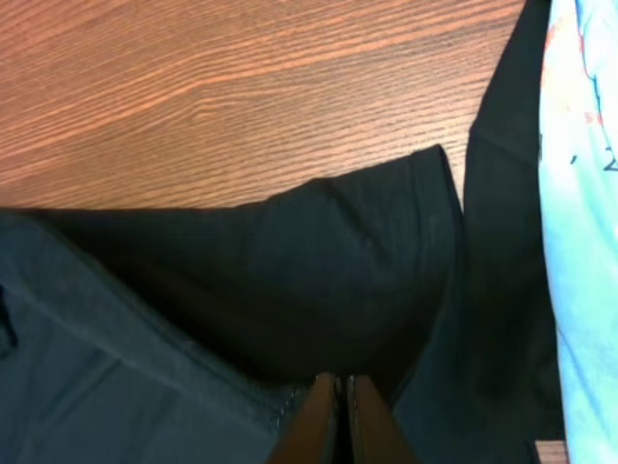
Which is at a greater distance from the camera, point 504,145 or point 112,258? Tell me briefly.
That would be point 112,258.
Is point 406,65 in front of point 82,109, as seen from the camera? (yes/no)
yes
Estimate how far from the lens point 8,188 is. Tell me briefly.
I'd say 385mm.
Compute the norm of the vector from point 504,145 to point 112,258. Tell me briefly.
Straight line: 288mm.
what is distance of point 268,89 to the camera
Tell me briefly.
It's roughly 310mm from the lens.
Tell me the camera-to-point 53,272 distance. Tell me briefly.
Its depth is about 335mm.
